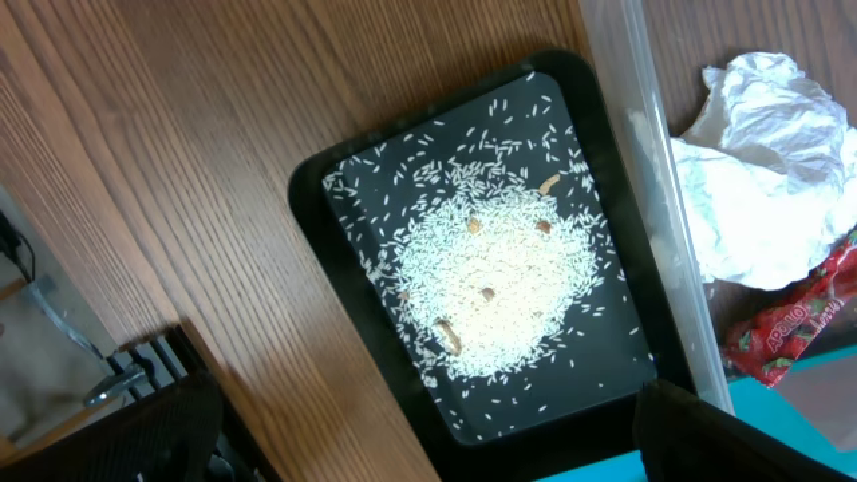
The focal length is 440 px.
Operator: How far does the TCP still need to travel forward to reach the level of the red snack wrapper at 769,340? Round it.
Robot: 6 inches
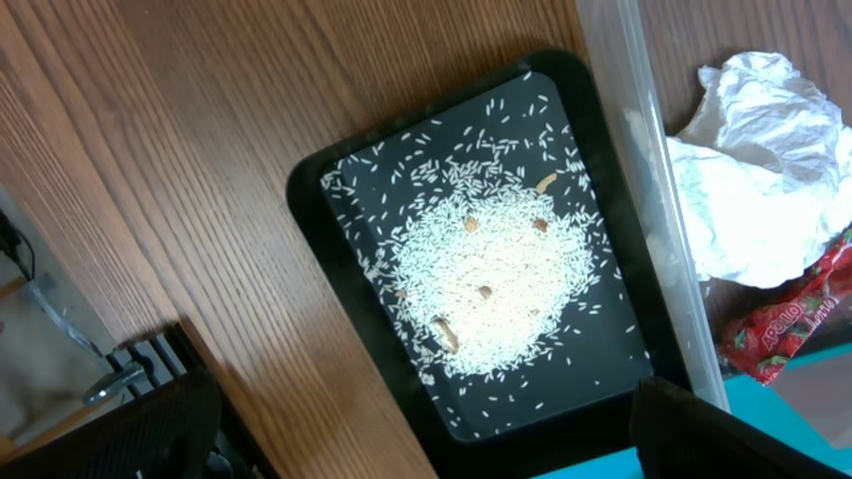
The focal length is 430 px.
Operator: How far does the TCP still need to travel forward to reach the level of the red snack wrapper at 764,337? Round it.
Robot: 6 inches
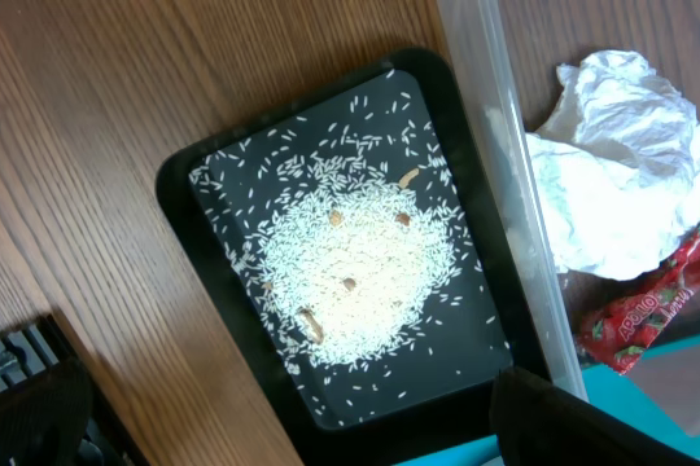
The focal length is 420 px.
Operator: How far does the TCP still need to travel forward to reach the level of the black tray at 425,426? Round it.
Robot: 6 inches
